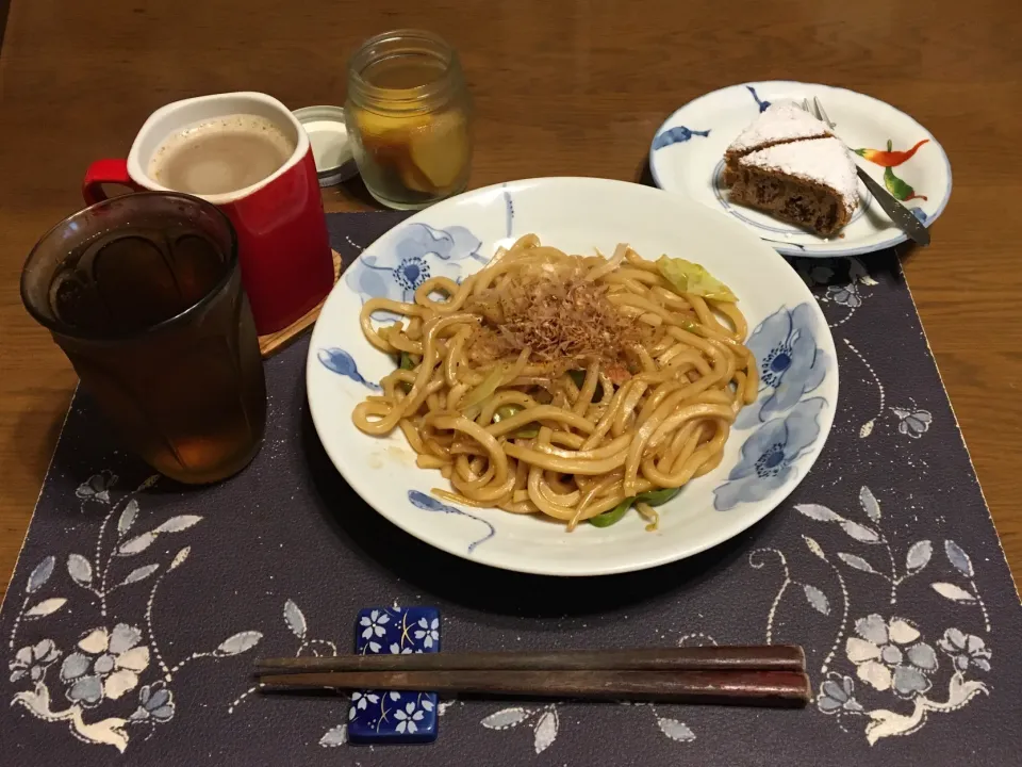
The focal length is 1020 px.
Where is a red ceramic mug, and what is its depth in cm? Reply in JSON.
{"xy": [250, 209], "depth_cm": 44.5}
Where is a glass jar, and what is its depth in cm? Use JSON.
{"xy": [409, 119], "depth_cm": 53.5}
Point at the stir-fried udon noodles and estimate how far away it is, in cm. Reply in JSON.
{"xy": [564, 381], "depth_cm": 46.9}
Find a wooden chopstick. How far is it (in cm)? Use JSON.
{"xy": [554, 662], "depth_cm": 38.1}
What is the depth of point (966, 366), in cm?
49.5
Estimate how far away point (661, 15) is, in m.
0.727
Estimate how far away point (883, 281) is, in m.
0.533
